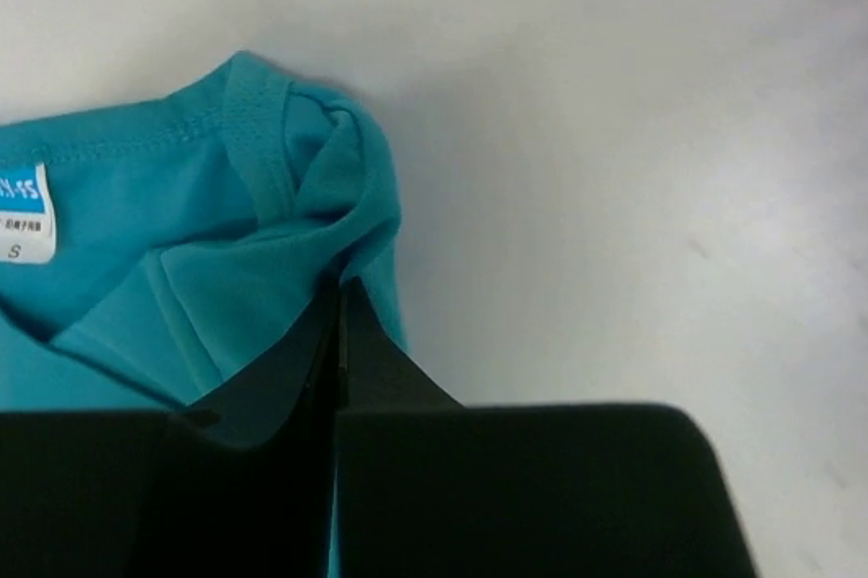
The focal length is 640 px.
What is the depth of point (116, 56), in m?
0.158
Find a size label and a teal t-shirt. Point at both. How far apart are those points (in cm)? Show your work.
Size label: pixel (15, 225), depth ≈ 17.8 cm
Teal t-shirt: pixel (204, 204), depth ≈ 16.6 cm
Gap across the image ≈ 5.6 cm
Depth gap = 17.8 - 16.6 = 1.2 cm
Straight-line distance = √(gap across the image² + depth gap²) = √(5.6² + 1.2²) = 5.7 cm
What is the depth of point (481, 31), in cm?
13.8
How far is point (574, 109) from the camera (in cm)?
14.0
